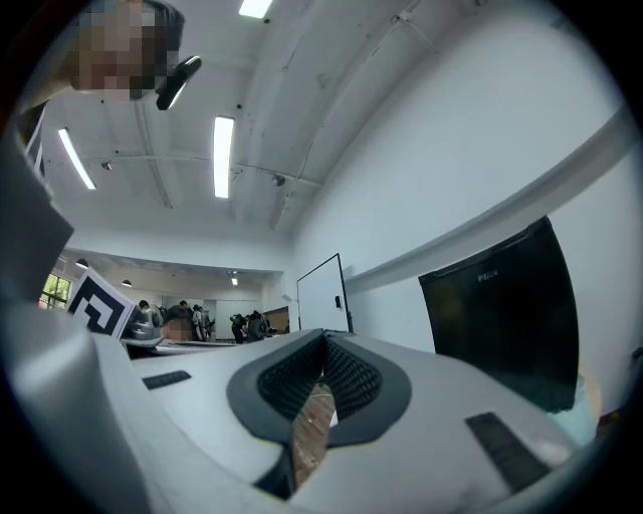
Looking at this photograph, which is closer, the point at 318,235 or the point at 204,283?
the point at 318,235

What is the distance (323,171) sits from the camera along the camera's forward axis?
203.4cm

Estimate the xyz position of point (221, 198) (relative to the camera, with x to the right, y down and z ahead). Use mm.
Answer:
(-2035, -1166, 2636)

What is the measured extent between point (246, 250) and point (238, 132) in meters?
2.169

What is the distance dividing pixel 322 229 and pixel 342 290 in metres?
1.065

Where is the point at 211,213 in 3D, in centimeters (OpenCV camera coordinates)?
(-242.8, -93.4, 283.7)

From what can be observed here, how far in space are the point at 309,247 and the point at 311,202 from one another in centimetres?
80.2

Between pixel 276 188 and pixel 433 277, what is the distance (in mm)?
2738

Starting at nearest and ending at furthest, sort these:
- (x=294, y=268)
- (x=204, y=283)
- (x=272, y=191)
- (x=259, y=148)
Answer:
(x=259, y=148)
(x=272, y=191)
(x=294, y=268)
(x=204, y=283)

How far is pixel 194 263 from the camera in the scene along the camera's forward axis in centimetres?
241.1

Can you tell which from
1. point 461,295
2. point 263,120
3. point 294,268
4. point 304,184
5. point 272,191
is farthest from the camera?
point 294,268

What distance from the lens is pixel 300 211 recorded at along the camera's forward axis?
2.830m

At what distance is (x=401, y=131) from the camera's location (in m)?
1.005

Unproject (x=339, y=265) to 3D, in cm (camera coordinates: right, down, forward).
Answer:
(16.2, 9.4, 144.4)

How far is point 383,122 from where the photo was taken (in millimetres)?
1177

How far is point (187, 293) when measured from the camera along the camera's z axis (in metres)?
4.773

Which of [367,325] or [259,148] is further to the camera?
[259,148]

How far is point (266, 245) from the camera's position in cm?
321.5

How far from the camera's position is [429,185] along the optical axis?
84.2 centimetres

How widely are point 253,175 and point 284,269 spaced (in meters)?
1.939

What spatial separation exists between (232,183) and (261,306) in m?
5.081

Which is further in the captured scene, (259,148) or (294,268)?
(294,268)

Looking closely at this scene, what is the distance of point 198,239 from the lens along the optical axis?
256.5cm
